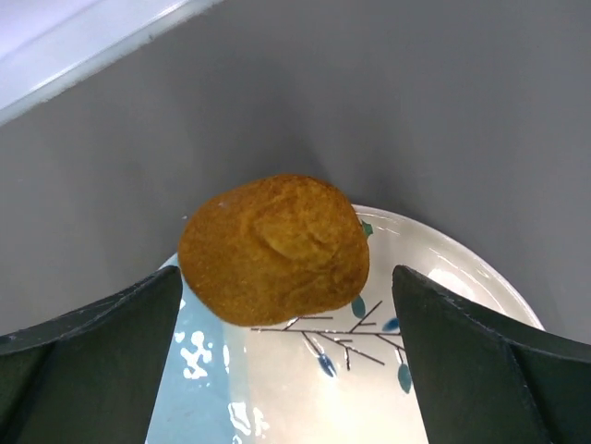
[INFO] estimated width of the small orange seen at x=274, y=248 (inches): 2.5
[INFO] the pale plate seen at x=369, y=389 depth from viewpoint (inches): 6.5
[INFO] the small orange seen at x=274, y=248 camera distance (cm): 11.1
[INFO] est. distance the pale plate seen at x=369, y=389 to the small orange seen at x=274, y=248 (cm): 9.5
